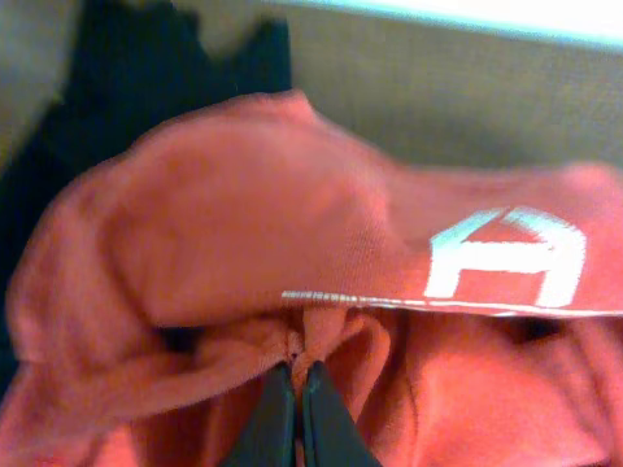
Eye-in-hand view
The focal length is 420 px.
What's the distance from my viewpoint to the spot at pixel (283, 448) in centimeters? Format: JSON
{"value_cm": 5.9}

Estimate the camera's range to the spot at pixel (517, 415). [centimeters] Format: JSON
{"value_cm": 12.0}

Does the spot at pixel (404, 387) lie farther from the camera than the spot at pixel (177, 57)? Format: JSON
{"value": false}

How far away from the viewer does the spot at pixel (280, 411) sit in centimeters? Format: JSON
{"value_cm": 6.9}

